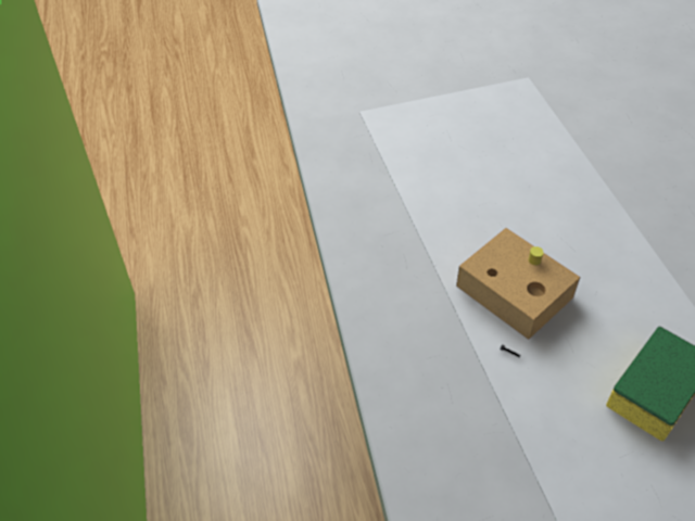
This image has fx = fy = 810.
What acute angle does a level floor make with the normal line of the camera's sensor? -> Around 50 degrees.
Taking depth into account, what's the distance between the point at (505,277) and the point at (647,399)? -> Around 180 mm.
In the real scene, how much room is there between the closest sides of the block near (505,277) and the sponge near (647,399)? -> Around 88 mm.
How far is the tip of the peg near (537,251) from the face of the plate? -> Around 15 mm.
